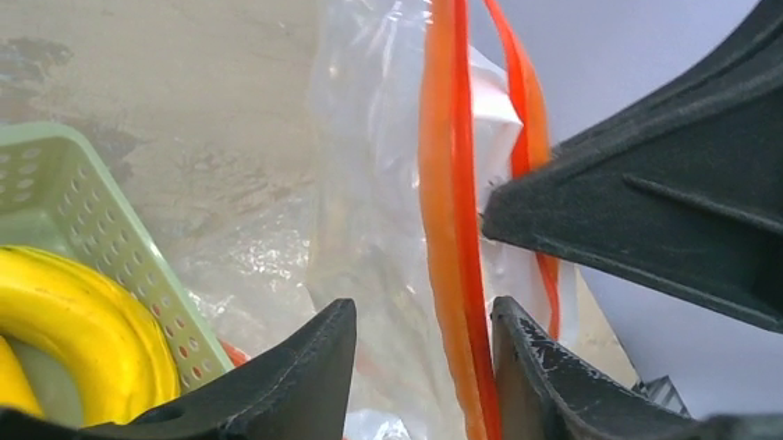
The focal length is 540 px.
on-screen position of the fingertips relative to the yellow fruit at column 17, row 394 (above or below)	Above.
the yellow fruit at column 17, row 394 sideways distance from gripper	Left 206 millimetres.
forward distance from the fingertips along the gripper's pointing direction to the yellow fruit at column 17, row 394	33 millimetres.
